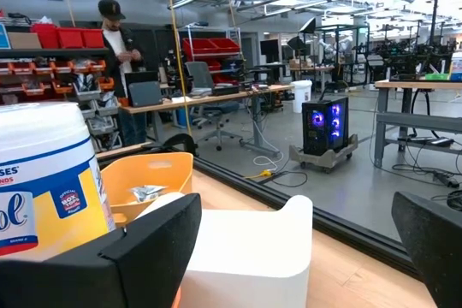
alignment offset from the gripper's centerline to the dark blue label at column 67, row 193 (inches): left: 5.2, down: 1.0
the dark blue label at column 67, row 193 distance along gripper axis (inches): 2.0
